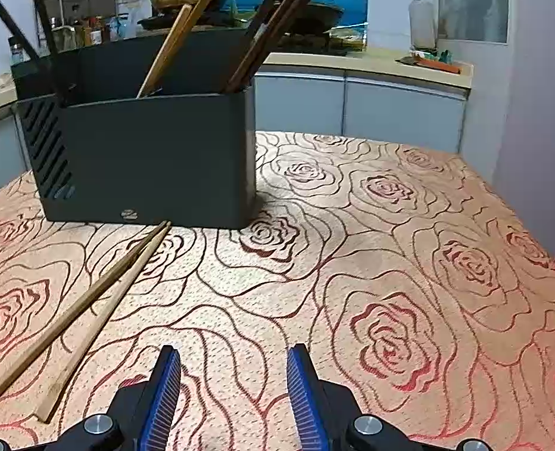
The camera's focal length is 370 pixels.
Between pixel (418, 288) and pixel (400, 210), the one that lies farther from the camera is pixel (400, 210).
Pixel (130, 411) sits 7.8 cm from the camera.
The distance between the lens and pixel (409, 16) is 130.8 cm.
The distance from pixel (133, 261) to pixel (242, 5) is 154.1 cm.
The range from the camera to pixel (242, 5) is 142.0 cm.
